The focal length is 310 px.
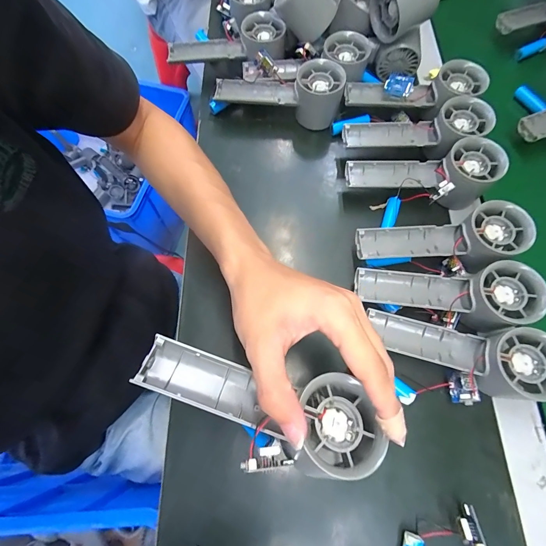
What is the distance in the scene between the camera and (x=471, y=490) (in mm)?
267

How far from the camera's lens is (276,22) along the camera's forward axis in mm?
387

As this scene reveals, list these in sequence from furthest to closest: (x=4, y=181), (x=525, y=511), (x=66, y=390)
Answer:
(x=66, y=390) > (x=525, y=511) > (x=4, y=181)

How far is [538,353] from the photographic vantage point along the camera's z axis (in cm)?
25.8

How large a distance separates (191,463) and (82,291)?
21.5 centimetres

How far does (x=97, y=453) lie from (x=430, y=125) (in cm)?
58.6

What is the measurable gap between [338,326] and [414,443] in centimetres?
18.5

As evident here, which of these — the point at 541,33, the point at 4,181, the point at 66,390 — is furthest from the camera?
the point at 541,33

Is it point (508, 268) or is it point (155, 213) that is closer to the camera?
point (508, 268)

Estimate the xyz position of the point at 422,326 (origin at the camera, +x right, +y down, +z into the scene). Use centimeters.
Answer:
(14.1, 5.0, 28.8)

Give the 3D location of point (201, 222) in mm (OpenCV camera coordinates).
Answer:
(-62, -44, 266)

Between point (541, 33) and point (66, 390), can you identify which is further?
point (541, 33)

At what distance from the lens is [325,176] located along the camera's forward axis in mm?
393

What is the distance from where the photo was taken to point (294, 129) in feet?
1.331

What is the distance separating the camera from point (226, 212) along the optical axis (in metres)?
0.261

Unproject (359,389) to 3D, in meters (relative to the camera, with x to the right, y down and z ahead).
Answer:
(0.057, 0.077, 0.202)

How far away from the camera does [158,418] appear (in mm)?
407

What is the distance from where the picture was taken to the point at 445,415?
0.940 ft

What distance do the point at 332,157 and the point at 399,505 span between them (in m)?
0.371

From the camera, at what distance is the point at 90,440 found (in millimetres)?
377

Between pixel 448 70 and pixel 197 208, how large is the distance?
13.56 inches

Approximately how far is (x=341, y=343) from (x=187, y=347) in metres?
0.106

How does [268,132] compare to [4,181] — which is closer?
[4,181]
